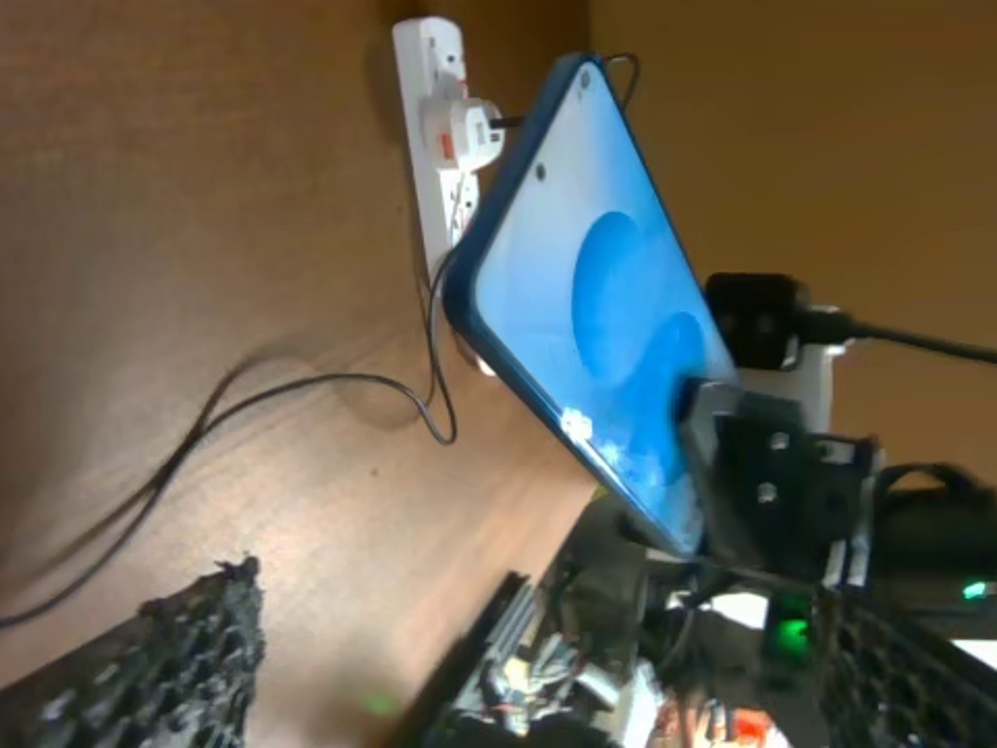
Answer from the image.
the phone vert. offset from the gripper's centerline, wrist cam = Up by 1.8cm.
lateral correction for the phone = Right by 0.7cm.
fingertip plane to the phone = 7.4cm.
